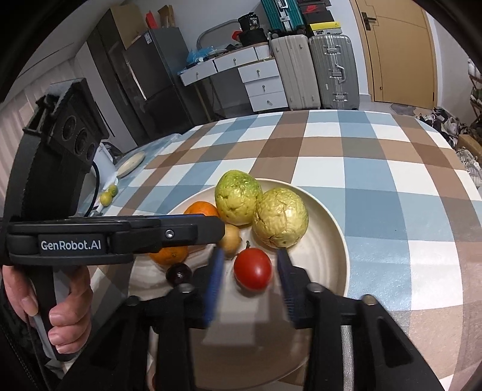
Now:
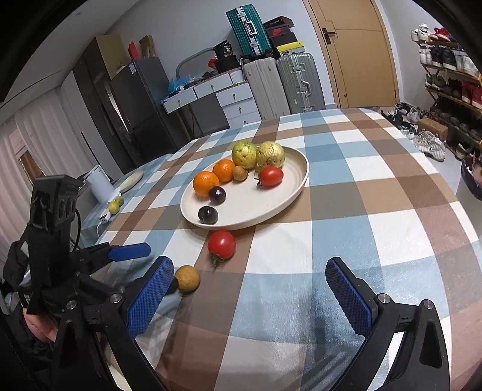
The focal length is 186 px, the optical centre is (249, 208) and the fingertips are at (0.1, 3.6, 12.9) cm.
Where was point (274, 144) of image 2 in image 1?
[289, 206]
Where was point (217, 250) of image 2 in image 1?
out of view
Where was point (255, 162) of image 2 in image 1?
[251, 219]
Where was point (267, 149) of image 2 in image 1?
[272, 216]
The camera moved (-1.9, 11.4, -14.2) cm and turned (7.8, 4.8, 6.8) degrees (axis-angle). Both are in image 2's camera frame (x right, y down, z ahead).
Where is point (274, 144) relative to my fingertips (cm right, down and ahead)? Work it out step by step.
Same point in image 1: (289, 206)
Lens distortion: small
With the camera's turn undone = (289, 206) rotated by (-7.8, -4.8, -6.8) degrees = (274, 227)
Disparity in y = 227 - 144 = 83 px
Pixels from centre = 227 - 208 = 19 px
Depth = (focal length · move down - pixels from centre · move ahead) / disparity = (186 · 11.4 - 19 · (-14.2)) / 83 = (2120.4 - (-269.8)) / 83 = 2390.2 / 83 = 28.8 cm
Right of the camera ≈ 4.1 cm
Down from the camera ≈ -10.5 cm
Offset = (right, down, depth) - fingertips = (4.1, -10.5, 28.8) - (0.1, 3.6, 12.9) = (4.0, -14.1, 15.9) cm
Between the fingers? no
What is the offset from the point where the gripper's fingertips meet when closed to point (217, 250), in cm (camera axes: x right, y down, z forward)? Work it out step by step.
Same point in image 1: out of view, so can't triangulate
Depth ≈ 18.7 cm
Right of the camera ≈ -3.3 cm
Down from the camera ≈ 4.4 cm
Offset = (right, down, depth) - fingertips = (-3.3, 4.4, 18.7) - (0.1, 3.6, 12.9) = (-3.4, 0.8, 5.8) cm
Between the fingers? no
